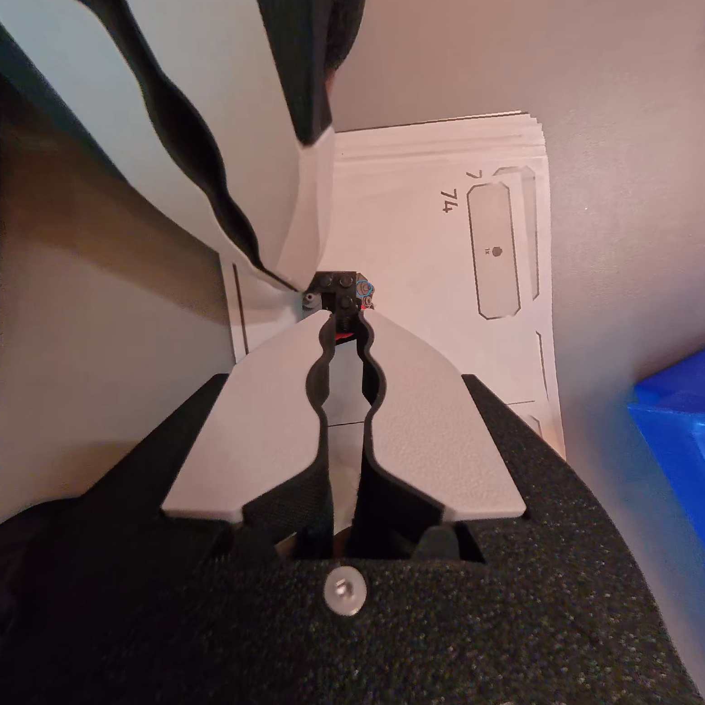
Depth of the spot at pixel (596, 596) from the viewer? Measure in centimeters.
5.4 centimeters
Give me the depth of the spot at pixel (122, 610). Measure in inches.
2.1 inches
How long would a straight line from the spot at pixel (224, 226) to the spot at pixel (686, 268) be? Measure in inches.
7.1 inches
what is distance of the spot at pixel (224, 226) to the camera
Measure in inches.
4.0 inches
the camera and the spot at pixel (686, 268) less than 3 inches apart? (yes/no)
no
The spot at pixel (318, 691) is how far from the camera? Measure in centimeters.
4.3 centimeters
